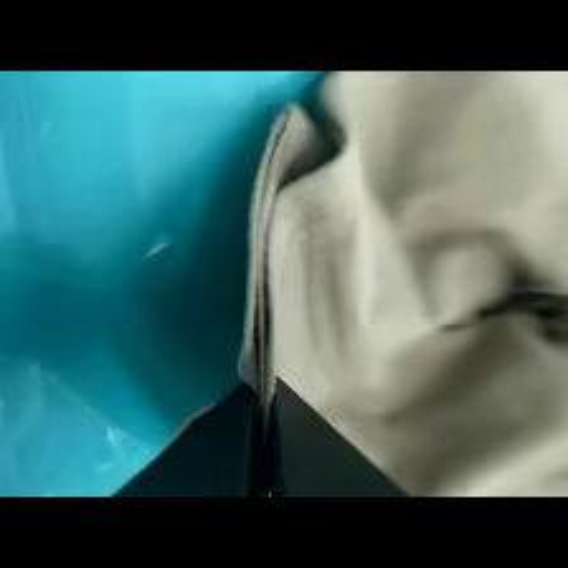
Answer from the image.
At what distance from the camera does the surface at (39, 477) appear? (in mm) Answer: 203 mm or so.
